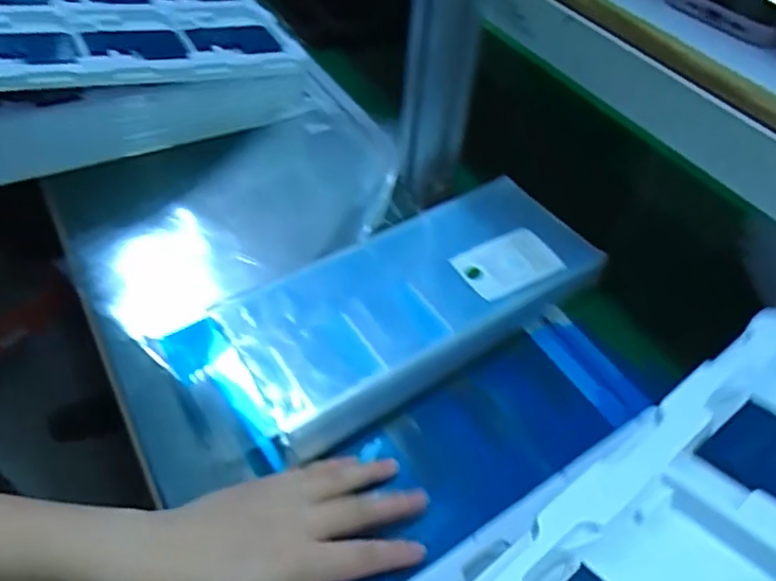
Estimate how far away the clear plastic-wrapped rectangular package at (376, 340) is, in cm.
47.7
